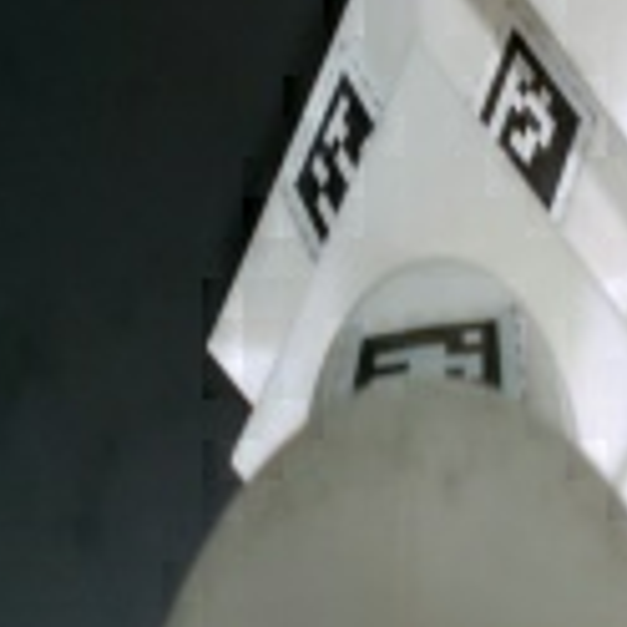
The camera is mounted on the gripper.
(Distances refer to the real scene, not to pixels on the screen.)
est. distance pixel x=432, y=230 to pixel x=159, y=563	4.5 in
viewer distance to pixel x=58, y=548	9.0 in
pixel x=260, y=452 depth	5.9 in
depth to pixel x=63, y=533	8.9 in
